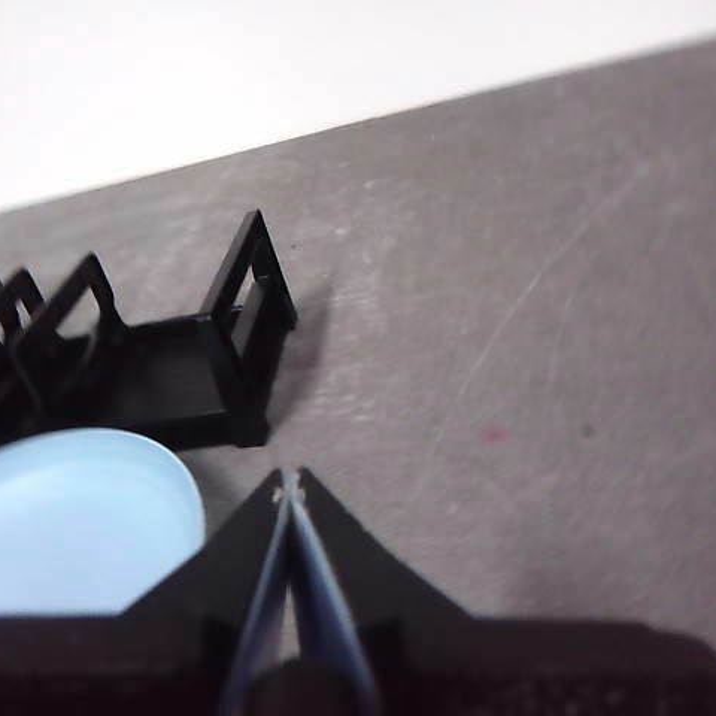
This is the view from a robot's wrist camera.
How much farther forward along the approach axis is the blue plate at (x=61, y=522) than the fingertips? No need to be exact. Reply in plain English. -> The blue plate: 18 cm.
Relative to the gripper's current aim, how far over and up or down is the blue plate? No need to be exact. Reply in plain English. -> Needs 12 cm left and 13 cm down to point at the blue plate.
